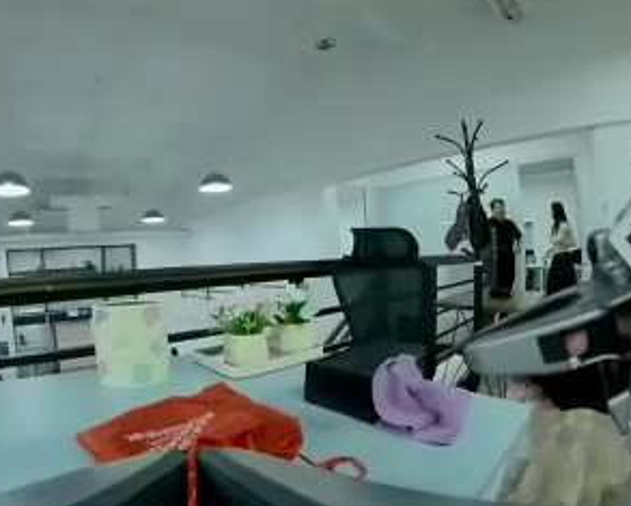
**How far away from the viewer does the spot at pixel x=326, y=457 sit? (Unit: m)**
Approx. 0.40 m.

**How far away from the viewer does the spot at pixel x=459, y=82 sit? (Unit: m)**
Approx. 3.87 m.

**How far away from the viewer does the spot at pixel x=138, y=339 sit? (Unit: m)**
Approx. 0.59 m.

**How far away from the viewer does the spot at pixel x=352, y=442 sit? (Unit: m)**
Approx. 0.45 m.

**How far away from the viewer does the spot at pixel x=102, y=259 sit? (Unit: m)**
Approx. 5.74 m.

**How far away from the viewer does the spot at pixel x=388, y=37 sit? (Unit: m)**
Approx. 3.65 m.

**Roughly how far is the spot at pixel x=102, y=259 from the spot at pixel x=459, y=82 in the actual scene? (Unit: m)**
Approx. 6.73 m.

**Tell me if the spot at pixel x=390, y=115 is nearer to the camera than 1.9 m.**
No.

